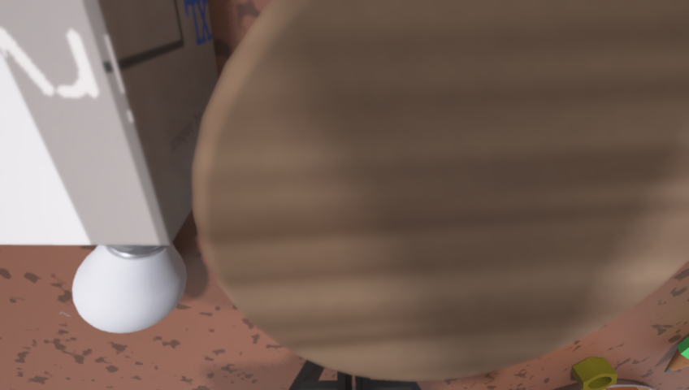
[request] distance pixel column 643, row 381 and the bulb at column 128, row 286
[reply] About 20.5 centimetres.
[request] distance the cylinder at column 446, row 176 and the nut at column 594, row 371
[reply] About 15.6 centimetres.
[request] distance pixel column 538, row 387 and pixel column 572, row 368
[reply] About 1.7 centimetres.
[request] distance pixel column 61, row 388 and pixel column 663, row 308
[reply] About 22.0 centimetres.
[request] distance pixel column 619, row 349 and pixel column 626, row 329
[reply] About 1.4 centimetres.
